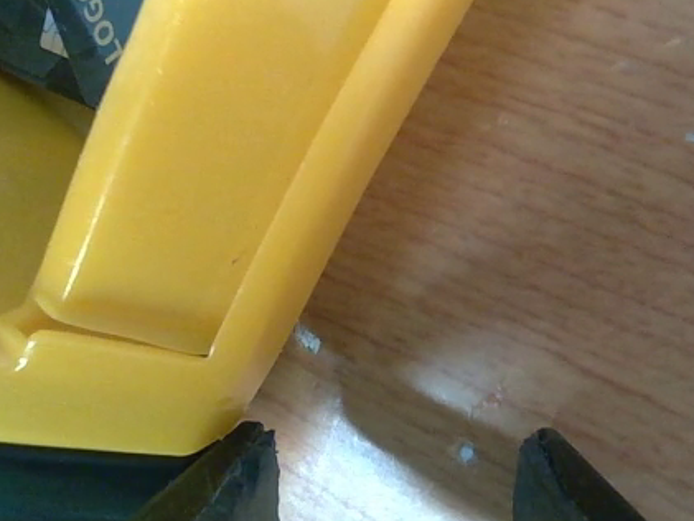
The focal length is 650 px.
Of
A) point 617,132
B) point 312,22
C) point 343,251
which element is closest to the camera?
point 312,22

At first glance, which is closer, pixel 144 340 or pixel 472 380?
pixel 144 340

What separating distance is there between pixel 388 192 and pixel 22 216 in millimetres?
51

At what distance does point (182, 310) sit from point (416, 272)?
0.040 m

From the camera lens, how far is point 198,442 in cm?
8.1

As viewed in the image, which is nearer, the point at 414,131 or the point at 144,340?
the point at 144,340

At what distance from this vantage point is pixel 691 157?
0.081 meters

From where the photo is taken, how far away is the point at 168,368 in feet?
0.243

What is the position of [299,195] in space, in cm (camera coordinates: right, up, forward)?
(-0.5, 0.7, 7.1)

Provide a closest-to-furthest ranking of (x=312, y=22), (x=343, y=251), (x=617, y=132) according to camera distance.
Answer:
(x=312, y=22) < (x=617, y=132) < (x=343, y=251)

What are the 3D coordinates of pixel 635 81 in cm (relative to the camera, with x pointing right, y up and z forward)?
(3.9, 2.4, 8.3)

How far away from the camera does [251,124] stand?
6.5cm

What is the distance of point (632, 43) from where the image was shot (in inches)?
3.23

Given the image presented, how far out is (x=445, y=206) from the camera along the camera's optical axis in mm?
97

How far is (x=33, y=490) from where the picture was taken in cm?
7.7

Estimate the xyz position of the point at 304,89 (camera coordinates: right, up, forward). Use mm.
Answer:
(-4, 17, 65)

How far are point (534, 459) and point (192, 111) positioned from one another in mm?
61

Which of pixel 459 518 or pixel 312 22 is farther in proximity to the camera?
pixel 459 518

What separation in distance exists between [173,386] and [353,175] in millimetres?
31

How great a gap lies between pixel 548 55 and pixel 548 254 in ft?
0.092

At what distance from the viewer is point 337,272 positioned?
0.350 ft

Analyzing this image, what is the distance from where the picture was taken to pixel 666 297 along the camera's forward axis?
0.279ft
